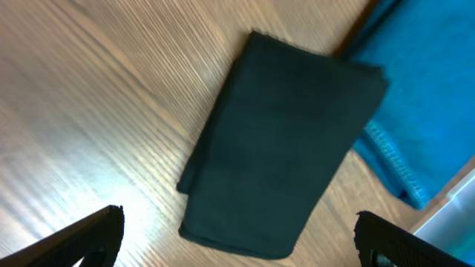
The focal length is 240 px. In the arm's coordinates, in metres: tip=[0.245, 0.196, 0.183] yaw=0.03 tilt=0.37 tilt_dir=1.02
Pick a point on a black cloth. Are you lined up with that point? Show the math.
Black cloth: pixel (299, 99)
Going straight down, the gripper lands at: (207, 146)
Error right in the picture ≈ 0.083 m
Error up in the picture ≈ 0.047 m
Picture right, in the arm's axes = (cos(yaw), sin(yaw)) = (cos(0.03), sin(0.03)) = (1.000, 0.030)
Picture up, in the arm's axes = (-sin(yaw), cos(yaw)) = (-0.030, 1.000)
Move = error right × picture right + error up × picture up = 0.083 × (1.000, 0.030) + 0.047 × (-0.030, 1.000) = (0.082, 0.049) m
New position = tip + move = (0.245, 0.196) + (0.082, 0.049) = (0.327, 0.245) m
Length of the move = √(0.082² + 0.049²) = 0.096 m
Lined up (within 0.02 m)? 0.096 ≥ 0.02, so no
